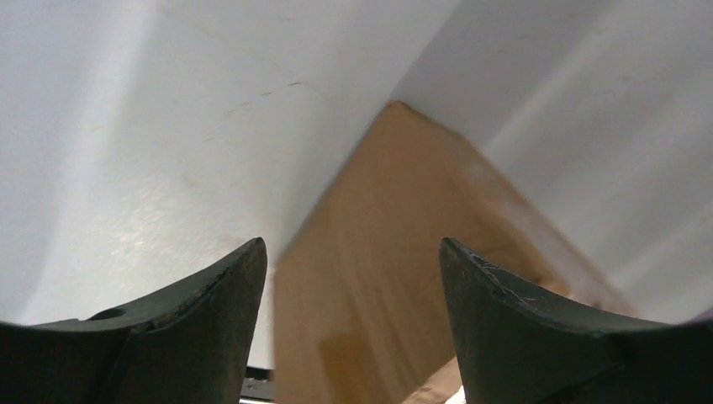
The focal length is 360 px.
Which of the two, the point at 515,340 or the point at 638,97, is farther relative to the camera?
the point at 638,97

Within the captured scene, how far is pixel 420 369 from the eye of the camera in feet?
0.535

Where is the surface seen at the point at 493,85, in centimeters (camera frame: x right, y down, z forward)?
(9.8, -8.6, 26.3)

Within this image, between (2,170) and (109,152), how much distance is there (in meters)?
0.066

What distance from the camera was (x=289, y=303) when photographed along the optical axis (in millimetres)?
275

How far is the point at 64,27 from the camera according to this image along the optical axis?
0.626 feet

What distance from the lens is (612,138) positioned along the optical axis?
31.7cm

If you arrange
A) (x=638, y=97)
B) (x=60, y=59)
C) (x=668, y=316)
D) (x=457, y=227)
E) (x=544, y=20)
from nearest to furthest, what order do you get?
(x=457, y=227)
(x=60, y=59)
(x=544, y=20)
(x=638, y=97)
(x=668, y=316)

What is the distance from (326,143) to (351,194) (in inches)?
1.66

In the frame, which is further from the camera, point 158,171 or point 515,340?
point 158,171

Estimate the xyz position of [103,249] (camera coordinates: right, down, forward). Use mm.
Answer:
(-199, 36, 279)

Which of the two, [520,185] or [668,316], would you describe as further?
[668,316]

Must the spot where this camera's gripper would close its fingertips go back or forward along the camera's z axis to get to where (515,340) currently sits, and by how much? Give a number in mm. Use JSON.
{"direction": "back", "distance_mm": 70}

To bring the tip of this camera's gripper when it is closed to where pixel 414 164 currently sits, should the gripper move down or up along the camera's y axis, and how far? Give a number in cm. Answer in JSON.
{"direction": "up", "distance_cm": 4.1}

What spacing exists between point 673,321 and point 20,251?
2.736 ft

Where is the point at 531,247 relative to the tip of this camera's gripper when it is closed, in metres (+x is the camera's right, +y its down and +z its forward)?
(0.075, 0.001, 0.003)

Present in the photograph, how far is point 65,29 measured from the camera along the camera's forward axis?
192 millimetres

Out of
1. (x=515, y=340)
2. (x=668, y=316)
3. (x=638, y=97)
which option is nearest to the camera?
(x=515, y=340)

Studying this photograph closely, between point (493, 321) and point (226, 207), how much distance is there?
233 mm

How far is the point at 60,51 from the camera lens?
0.197 metres

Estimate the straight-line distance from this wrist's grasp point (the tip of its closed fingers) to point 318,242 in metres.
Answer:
0.128

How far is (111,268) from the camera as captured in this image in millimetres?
291

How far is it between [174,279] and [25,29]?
20.0 cm

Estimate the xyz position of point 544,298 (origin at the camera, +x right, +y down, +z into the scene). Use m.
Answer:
(0.044, 0.023, 0.086)

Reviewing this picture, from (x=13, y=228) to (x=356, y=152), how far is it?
0.250 m

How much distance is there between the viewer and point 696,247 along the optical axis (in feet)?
1.494

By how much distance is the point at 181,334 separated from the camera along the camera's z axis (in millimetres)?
78
